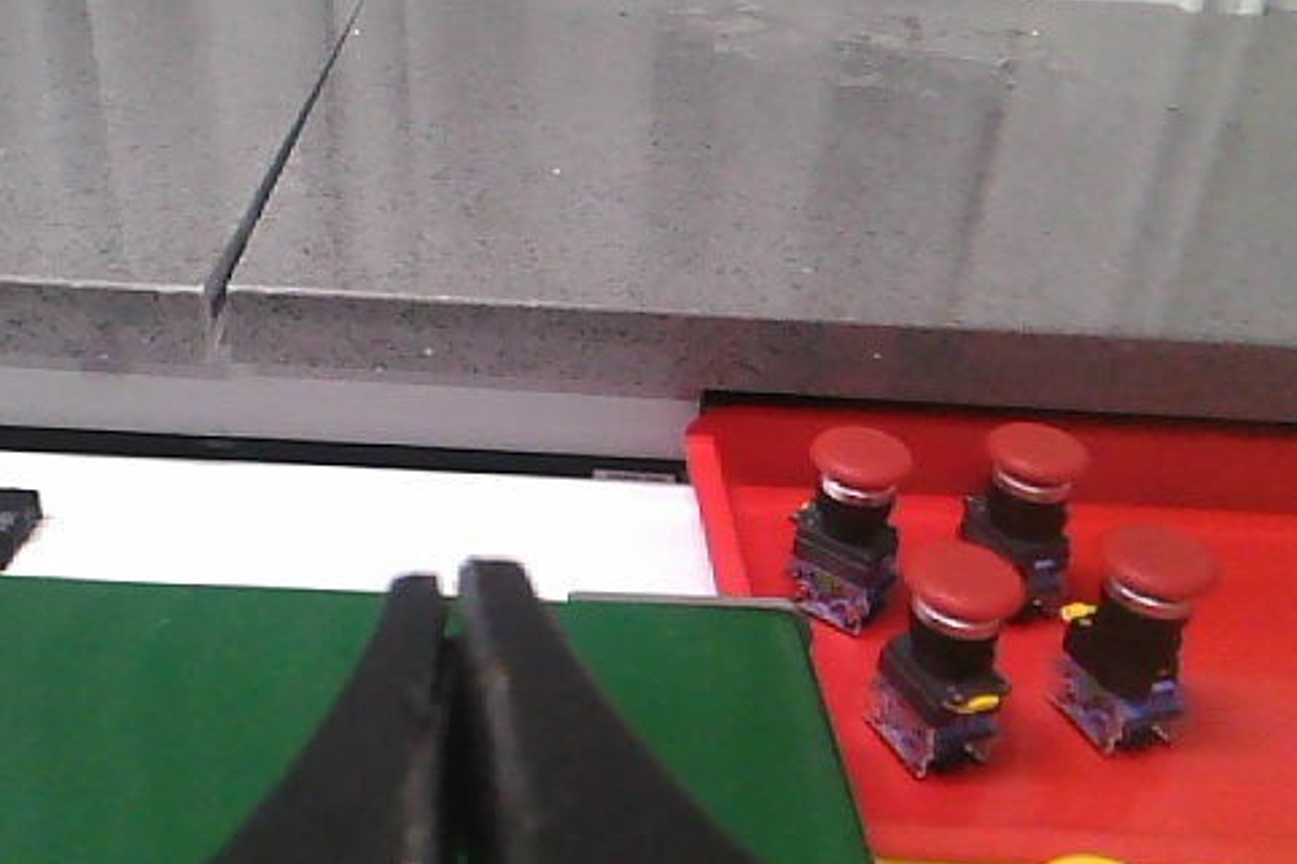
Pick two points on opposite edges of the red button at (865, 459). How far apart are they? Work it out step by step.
Real size: about 3.4 cm
Opposite edges: (813, 442), (905, 473)
Size in the image = sqrt((905 - 813)^2 + (473 - 442)^2) = 97 px
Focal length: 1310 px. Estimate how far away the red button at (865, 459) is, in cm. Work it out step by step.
Depth = focal length * real size / size in the image = 1310 * 3.4 / 97 = 45.9 cm
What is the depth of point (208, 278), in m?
0.572
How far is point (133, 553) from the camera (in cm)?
55.2
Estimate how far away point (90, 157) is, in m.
0.691
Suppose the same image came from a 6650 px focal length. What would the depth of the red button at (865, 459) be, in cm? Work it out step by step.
Depth = focal length * real size / size in the image = 6650 * 3.4 / 97 = 233.1 cm
